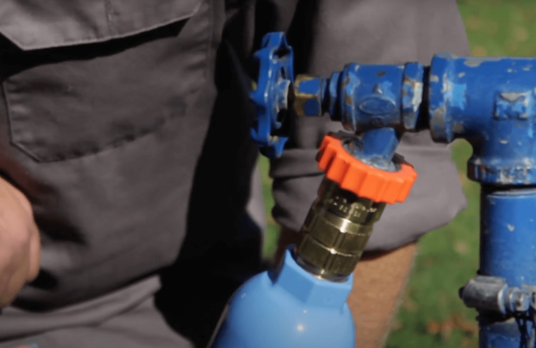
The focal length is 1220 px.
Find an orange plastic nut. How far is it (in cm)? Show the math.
Pixel: (364, 174)
Edge pixels: (319, 155), (409, 193)
Apparent size = √((409 - 319)² + (193 - 155)²) = 98 px
Actual size ≈ 4.9 cm
Distance from the camera = focal length × actual size / apparent size = 1220 × 4.9 / 98 = 61.0 cm
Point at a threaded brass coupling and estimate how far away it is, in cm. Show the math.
Pixel: (336, 232)
Edge pixels: (317, 274), (353, 193)
Apparent size = √((353 - 317)² + (274 - 193)²) = 89 px
Actual size ≈ 4.5 cm
Distance from the camera = focal length × actual size / apparent size = 1220 × 4.5 / 89 = 61.7 cm
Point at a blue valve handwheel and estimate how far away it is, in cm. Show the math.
Pixel: (272, 94)
Edge pixels: (269, 156), (277, 32)
Apparent size = √((277 - 269)² + (156 - 32)²) = 124 px
Actual size ≈ 6.6 cm
Distance from the camera = focal length × actual size / apparent size = 1220 × 6.6 / 124 = 64.9 cm
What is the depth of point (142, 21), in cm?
75.6
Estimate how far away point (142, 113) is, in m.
0.78
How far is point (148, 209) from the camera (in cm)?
81.4
